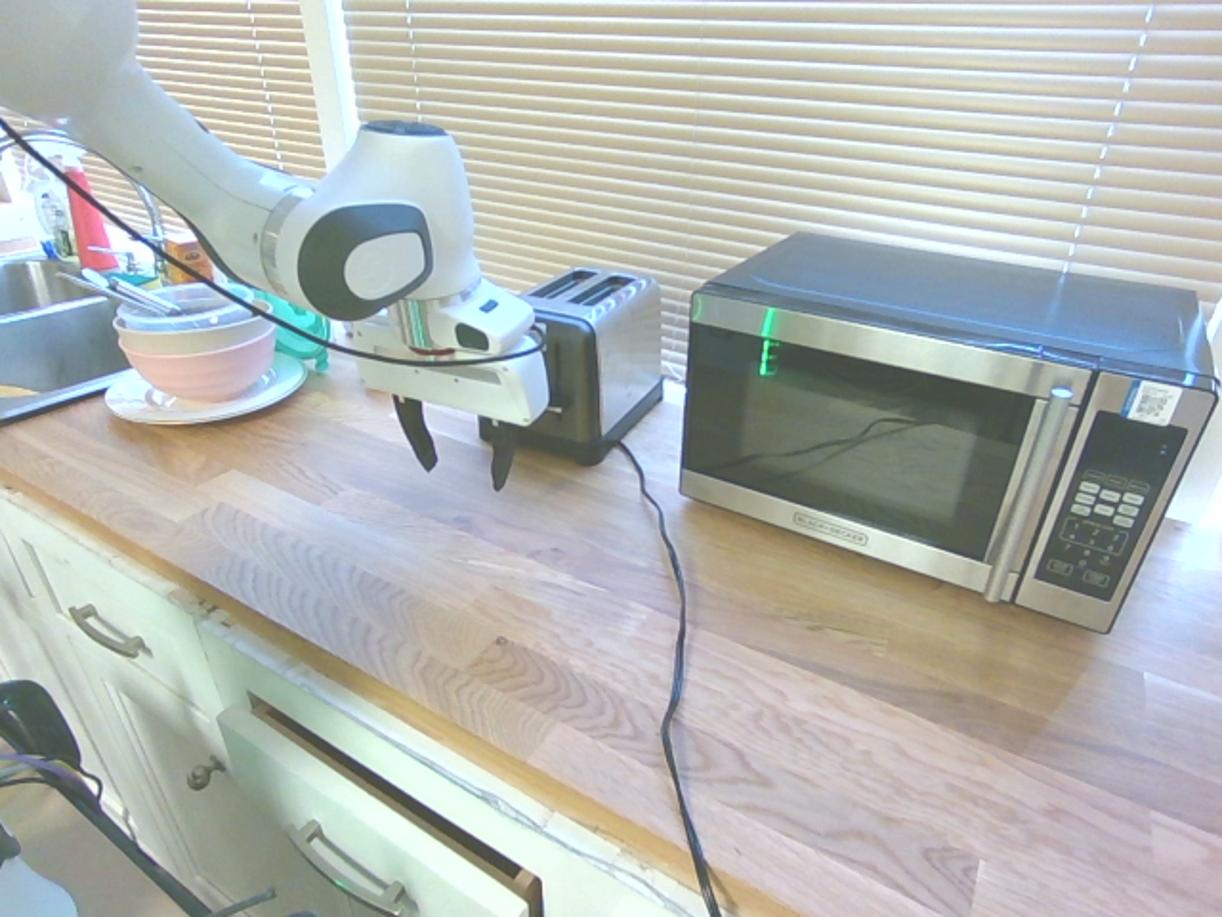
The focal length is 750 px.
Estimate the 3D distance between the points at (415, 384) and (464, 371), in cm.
6.4
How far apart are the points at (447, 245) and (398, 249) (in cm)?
6.1
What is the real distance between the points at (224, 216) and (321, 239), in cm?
10.9
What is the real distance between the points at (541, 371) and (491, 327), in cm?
6.6
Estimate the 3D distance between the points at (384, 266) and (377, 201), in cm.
4.6
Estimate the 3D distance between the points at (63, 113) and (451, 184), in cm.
24.9
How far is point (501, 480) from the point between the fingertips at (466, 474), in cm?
5.3
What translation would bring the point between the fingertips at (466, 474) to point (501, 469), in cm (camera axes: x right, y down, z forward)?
4.2, -0.7, -4.4
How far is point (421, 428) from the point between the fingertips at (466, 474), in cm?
6.7
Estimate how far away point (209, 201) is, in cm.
56.1
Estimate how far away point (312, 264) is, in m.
0.520
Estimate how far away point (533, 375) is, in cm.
66.3
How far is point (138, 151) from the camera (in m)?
0.506
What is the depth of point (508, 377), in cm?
65.4
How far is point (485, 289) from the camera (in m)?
0.665
